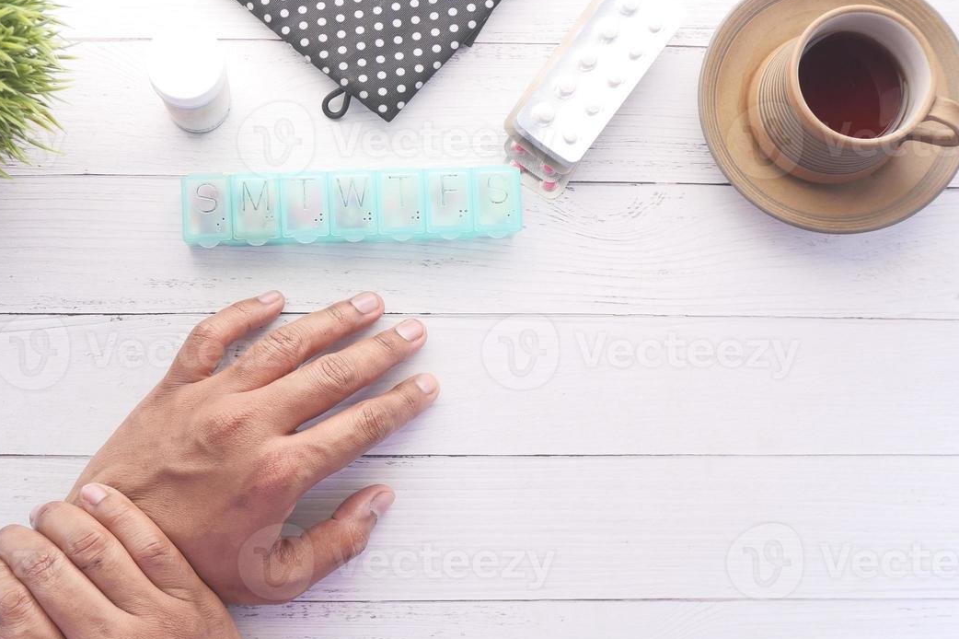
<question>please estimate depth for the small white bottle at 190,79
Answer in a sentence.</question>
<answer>From where the picture was taken, the small white bottle at 190,79 is about 47.5 centimetres away.</answer>
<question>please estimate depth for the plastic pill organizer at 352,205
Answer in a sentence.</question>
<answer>From where the picture was taken, the plastic pill organizer at 352,205 is about 51.4 centimetres away.</answer>
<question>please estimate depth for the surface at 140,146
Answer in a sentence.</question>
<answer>From where the picture was taken, the surface at 140,146 is about 52.6 centimetres away.</answer>
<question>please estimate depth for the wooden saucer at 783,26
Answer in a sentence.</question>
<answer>From where the picture was taken, the wooden saucer at 783,26 is about 50.5 centimetres away.</answer>
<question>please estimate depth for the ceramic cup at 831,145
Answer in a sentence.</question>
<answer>From where the picture was taken, the ceramic cup at 831,145 is about 46.5 centimetres away.</answer>
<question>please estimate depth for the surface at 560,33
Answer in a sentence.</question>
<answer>From where the picture was taken, the surface at 560,33 is about 53.1 centimetres away.</answer>
